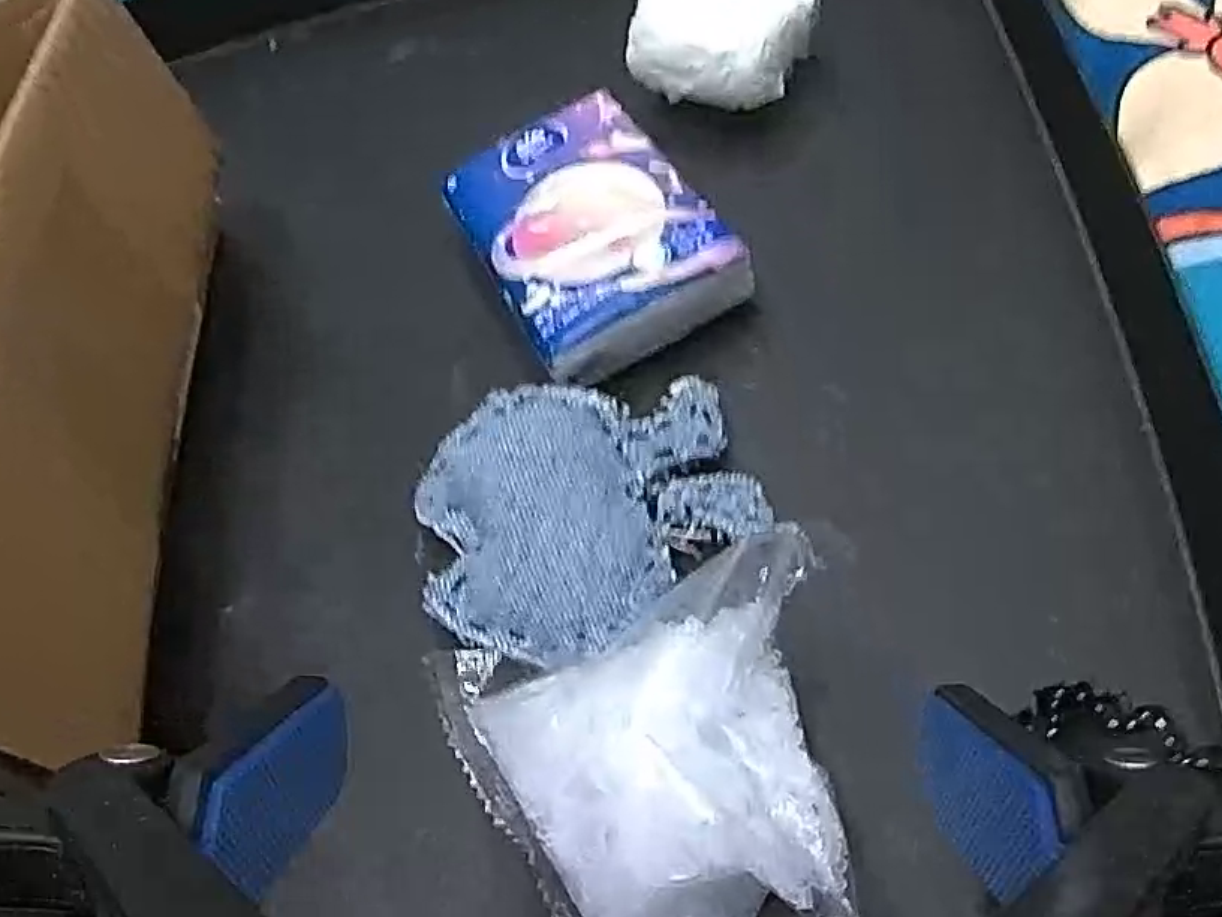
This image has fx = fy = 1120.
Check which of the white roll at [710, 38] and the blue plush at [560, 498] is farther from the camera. From the camera's viewpoint, the farther of the white roll at [710, 38] and the blue plush at [560, 498] is the white roll.
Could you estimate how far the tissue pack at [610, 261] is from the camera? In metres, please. The tissue pack at [610, 261] lies at roughly 0.25 m from the camera.
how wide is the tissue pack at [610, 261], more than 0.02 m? yes
